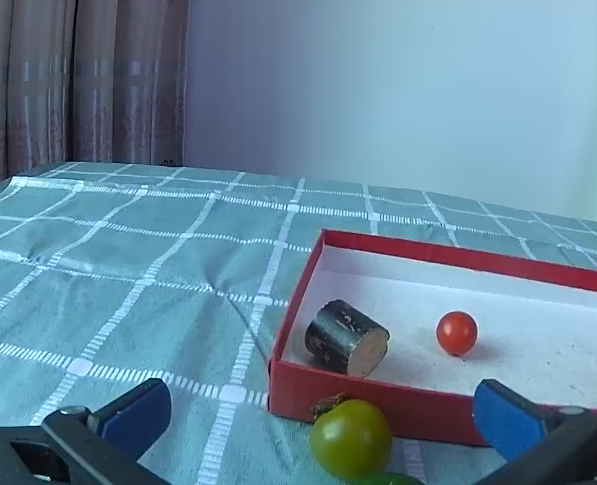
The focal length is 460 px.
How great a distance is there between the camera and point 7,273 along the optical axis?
1.020 ft

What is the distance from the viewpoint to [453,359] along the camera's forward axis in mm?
265

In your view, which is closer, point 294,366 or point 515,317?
point 294,366

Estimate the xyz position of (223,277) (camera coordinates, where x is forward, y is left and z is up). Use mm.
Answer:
(344, 57, -26)

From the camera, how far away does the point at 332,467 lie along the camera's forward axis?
168 mm

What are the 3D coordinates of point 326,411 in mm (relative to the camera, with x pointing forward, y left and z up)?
(187, -12, -72)

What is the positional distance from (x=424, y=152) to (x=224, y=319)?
3.158 feet

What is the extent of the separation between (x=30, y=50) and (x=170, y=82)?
0.567m

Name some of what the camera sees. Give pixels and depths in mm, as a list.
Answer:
- red cherry tomato (457,332): 264 mm
- red box (429,406): 189 mm
- green checked cloth (59,281): 311 mm
- green tomato (350,438): 168 mm

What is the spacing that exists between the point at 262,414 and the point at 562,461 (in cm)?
16.6

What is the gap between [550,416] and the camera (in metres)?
0.088

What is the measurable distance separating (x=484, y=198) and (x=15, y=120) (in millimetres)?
1094

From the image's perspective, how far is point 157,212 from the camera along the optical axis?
0.468 m

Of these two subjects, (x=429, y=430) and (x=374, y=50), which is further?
(x=374, y=50)

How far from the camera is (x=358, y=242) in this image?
36.6cm

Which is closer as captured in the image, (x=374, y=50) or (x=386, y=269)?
(x=386, y=269)

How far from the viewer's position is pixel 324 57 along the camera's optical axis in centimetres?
114.2

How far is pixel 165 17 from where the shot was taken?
46.21 inches
